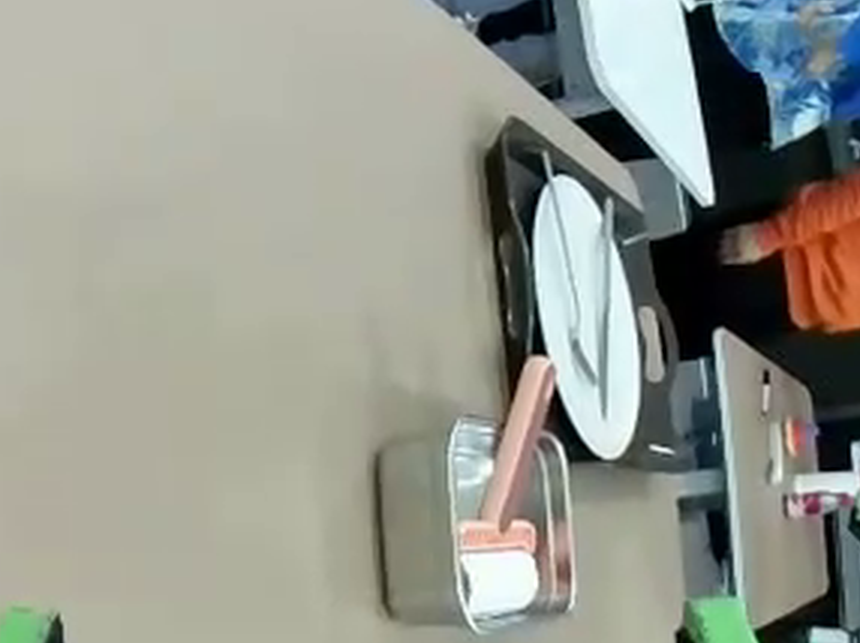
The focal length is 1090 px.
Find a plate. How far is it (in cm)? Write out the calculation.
Position in the image: (605, 431)
Edge pixels: (563, 177), (610, 458)
Span in pixels = sqrt((610 - 563)^2 + (458 - 177)^2) = 285 px
Physical span ≈ 25.6 cm
Depth = focal length * physical span / span in pixels = 1090 * 25.6 / 285 = 97.9 cm
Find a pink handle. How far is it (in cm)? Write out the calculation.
Position in the image: (536, 374)
Edge pixels: (493, 522), (544, 359)
Span in pixels = sqrt((544 - 493)^2 + (522 - 359)^2) = 171 px
Physical span ≈ 10.5 cm
Depth = focal length * physical span / span in pixels = 1090 * 10.5 / 171 = 66.9 cm
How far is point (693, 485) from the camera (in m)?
2.08
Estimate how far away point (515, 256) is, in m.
0.85
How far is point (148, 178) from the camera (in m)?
0.51
